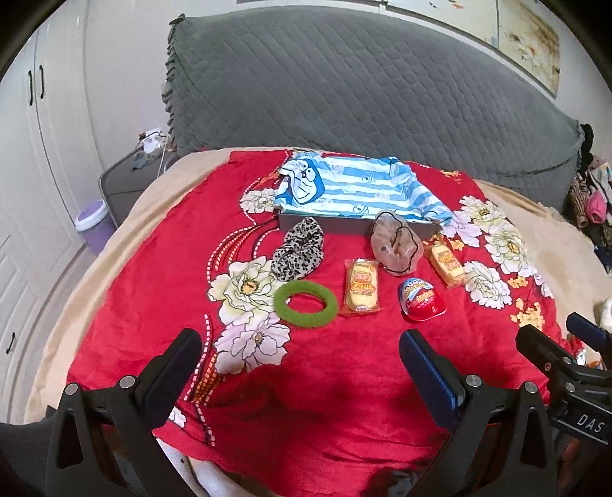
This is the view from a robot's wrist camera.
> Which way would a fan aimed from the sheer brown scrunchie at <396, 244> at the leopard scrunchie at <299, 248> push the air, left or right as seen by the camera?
left
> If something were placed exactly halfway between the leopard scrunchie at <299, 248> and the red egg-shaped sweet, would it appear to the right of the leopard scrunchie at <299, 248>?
yes
